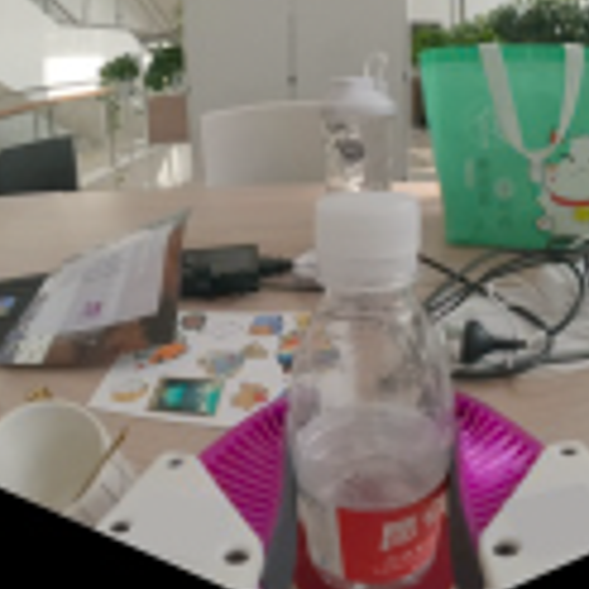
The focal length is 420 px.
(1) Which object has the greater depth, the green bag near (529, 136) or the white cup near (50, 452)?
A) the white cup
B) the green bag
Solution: B
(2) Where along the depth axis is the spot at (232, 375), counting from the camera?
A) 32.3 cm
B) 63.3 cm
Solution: A
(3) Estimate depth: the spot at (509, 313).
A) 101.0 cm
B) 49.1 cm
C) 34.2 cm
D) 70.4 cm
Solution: C
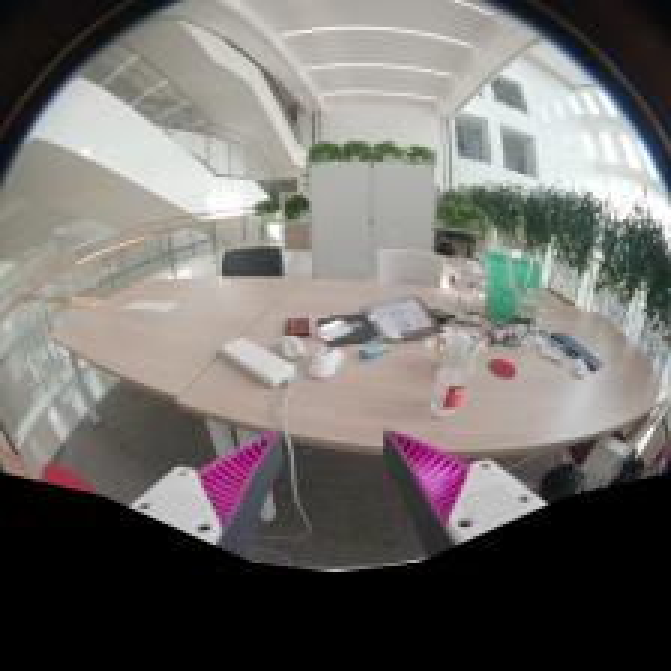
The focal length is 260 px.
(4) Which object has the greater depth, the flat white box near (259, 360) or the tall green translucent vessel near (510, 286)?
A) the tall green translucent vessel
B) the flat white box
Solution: A
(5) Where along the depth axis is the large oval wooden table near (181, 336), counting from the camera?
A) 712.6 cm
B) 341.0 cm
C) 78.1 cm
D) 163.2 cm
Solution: C
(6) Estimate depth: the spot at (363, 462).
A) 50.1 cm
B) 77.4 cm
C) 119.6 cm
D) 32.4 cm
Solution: C
